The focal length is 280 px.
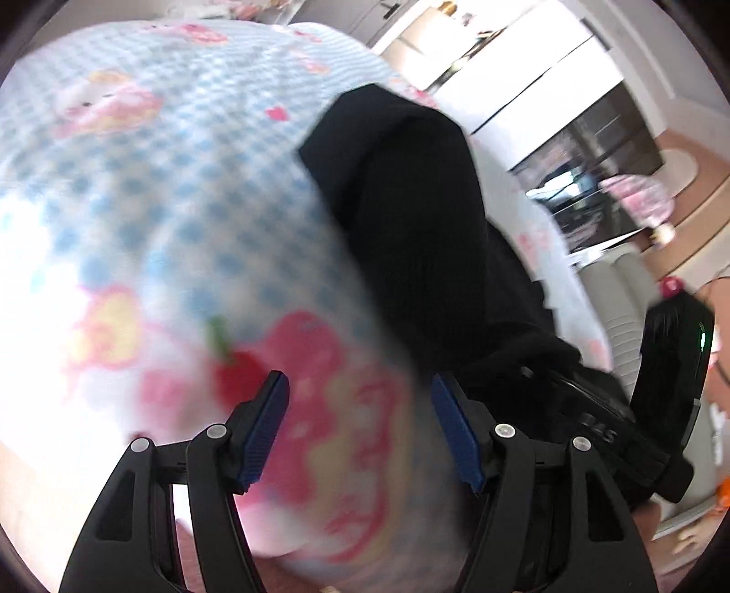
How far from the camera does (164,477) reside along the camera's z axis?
56 millimetres

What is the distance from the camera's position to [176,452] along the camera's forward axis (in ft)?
0.207

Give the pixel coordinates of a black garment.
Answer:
(410,205)

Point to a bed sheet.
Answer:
(159, 182)

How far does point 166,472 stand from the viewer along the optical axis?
5.6 cm
